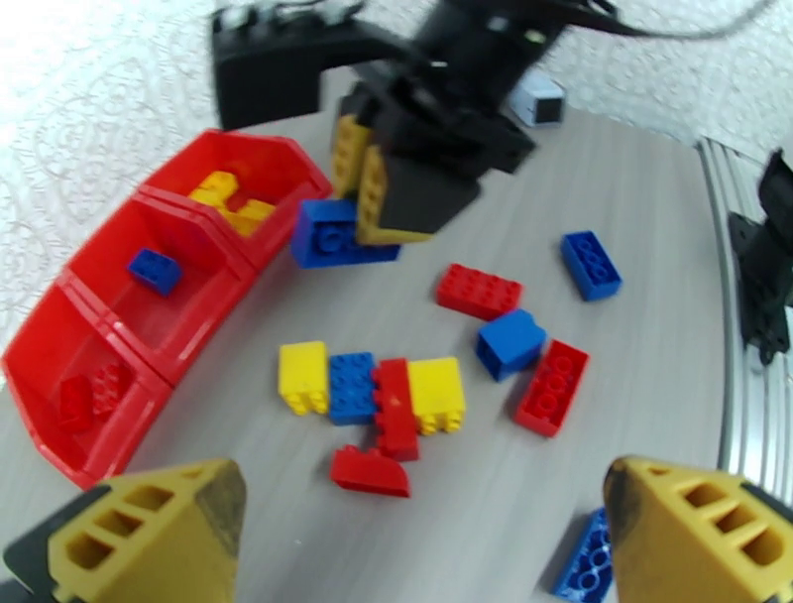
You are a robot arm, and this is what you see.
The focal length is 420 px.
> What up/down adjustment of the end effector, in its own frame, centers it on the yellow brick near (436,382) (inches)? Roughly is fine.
The up/down offset of the yellow brick near (436,382) from the tool axis, in the gripper frame, is 4 in down.
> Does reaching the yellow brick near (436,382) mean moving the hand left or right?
Relative to my fingers, the yellow brick near (436,382) is on my right.
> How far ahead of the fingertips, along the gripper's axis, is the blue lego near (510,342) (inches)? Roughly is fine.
The along-axis distance from the fingertips to the blue lego near (510,342) works out to 7 in.
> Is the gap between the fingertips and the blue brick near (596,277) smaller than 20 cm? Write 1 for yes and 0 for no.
0
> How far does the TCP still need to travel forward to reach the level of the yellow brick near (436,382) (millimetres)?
The approach depth from the fingertips to the yellow brick near (436,382) is about 148 mm.
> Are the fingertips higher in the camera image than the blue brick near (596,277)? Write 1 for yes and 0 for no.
0.
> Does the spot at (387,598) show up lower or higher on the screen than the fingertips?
In the picture, the spot at (387,598) appears lower than the fingertips.
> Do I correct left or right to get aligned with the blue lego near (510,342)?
The blue lego near (510,342) is positioned to the gripper's right.
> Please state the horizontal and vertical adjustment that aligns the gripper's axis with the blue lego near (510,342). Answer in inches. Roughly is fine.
Aligning the claw with the blue lego near (510,342) in the gripper's frame takes 3 in right and 3 in down.
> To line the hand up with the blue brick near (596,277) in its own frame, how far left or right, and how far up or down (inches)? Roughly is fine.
The in-plane displacement from the gripper axis to the blue brick near (596,277) amounts to 6 in right and 2 in down.
